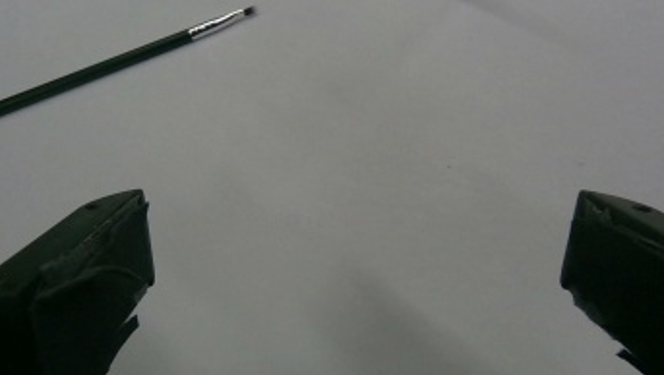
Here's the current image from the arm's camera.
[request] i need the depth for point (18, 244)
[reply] about 157 mm
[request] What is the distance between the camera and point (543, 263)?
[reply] about 161 mm
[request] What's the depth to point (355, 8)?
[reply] about 222 mm
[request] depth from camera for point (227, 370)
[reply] about 140 mm
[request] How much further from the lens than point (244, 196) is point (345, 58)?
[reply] about 36 mm
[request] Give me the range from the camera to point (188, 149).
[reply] about 179 mm
